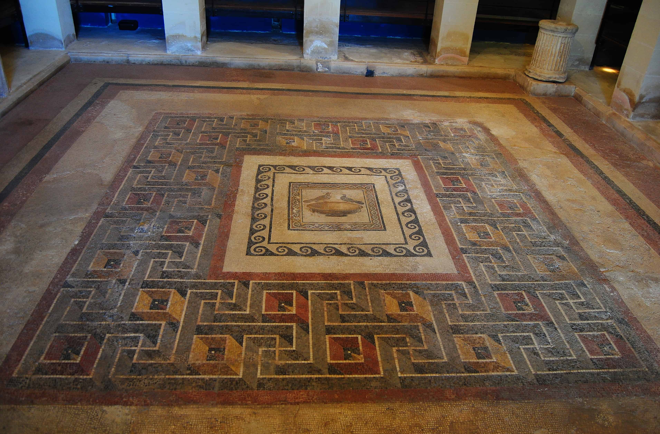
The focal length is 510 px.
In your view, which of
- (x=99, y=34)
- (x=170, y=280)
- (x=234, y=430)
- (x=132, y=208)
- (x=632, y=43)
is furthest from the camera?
(x=99, y=34)

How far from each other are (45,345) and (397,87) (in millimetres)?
4909

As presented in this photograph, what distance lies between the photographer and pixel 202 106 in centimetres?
538

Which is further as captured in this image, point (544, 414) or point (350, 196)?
point (350, 196)

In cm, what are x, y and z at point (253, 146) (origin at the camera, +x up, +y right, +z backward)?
(64, -69, -465)

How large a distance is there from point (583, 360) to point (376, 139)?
9.30ft

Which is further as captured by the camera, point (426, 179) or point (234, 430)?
point (426, 179)

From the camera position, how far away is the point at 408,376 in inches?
99.8

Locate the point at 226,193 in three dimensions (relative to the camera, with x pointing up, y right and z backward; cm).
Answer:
(18, -79, -393)

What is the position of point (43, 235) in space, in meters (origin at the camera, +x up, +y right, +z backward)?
(-0.12, -1.87, -3.34)

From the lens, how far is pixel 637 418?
2.39 m

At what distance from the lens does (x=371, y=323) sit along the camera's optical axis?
9.28ft

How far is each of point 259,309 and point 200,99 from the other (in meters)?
3.38

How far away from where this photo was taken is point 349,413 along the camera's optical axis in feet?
7.68

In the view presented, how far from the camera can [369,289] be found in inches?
120

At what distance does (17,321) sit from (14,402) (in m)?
0.54

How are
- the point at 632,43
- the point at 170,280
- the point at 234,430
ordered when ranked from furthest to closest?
the point at 632,43 > the point at 170,280 > the point at 234,430

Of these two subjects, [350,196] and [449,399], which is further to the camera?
[350,196]

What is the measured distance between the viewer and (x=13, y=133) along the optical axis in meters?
4.57

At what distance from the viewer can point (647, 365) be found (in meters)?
2.66

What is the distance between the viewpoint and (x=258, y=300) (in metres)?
2.94

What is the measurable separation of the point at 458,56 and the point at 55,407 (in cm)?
615

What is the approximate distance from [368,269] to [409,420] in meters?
1.08
